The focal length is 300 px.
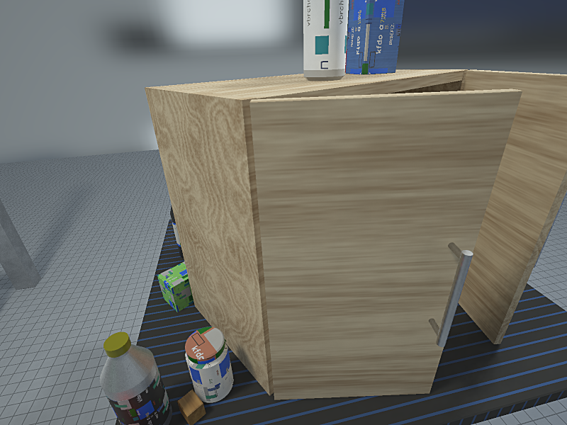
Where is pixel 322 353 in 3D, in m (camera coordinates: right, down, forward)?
(0.057, 0.208, 0.444)

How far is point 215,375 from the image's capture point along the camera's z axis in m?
0.466

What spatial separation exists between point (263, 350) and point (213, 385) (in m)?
0.102

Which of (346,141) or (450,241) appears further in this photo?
(450,241)

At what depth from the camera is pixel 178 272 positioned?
0.691 m

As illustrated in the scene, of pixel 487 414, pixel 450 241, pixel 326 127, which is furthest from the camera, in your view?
pixel 487 414

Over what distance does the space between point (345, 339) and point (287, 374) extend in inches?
4.42

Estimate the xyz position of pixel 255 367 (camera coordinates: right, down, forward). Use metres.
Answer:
(-0.048, 0.263, 0.511)

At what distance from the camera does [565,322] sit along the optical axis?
0.615 m

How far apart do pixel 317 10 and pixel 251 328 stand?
47.4 cm

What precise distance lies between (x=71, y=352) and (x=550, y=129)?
6.266 ft

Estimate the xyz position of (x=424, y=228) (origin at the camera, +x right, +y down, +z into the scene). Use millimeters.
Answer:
(163, 18, 348)

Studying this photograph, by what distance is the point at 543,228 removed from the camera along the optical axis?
454 millimetres

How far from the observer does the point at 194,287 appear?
0.641 metres

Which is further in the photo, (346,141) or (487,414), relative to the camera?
(487,414)

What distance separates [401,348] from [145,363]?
0.365 meters

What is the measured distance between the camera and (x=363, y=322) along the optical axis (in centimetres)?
41.7

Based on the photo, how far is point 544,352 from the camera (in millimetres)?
557

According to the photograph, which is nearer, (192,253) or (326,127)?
(326,127)

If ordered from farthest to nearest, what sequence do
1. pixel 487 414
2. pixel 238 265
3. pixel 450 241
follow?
pixel 487 414
pixel 238 265
pixel 450 241

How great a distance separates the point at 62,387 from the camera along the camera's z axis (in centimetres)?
129.2

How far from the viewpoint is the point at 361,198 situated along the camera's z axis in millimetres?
329

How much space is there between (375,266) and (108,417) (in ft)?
4.439
